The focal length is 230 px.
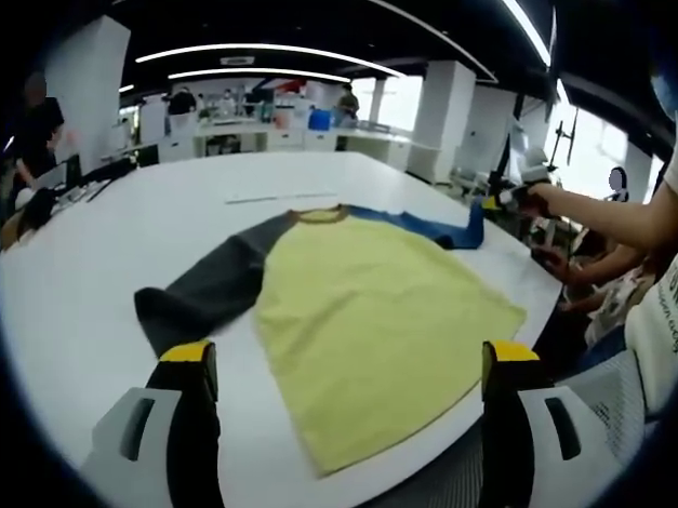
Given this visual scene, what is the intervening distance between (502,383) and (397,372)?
16.4 centimetres

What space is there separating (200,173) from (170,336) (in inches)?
26.43

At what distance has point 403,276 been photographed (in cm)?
34.2

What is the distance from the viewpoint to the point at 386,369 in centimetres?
21.1

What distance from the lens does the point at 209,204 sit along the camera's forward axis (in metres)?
0.468

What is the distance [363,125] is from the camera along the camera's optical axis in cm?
403.2

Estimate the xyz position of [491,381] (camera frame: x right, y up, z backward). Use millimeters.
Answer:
(63, -54, -69)

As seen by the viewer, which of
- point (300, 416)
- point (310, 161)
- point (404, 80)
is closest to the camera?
point (300, 416)

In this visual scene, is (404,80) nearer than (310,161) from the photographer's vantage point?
No

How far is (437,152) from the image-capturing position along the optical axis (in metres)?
3.481

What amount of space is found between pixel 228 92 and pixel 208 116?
1205 millimetres

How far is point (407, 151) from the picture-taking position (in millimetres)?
2996

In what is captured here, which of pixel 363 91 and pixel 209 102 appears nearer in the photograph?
pixel 209 102

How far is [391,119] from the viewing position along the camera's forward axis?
4976 mm

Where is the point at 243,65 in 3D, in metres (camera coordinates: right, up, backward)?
(-2.693, 5.141, -4.290)

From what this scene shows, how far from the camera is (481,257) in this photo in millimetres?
428

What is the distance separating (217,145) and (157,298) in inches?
200.65

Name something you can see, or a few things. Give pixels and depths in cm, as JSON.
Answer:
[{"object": "shirt", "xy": [382, 318], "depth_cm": 26.8}, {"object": "grey sleeve", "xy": [209, 291], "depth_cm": 25.5}, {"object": "brownish collar", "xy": [319, 215], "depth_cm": 47.0}, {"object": "white tabletop", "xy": [155, 226], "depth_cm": 36.4}]
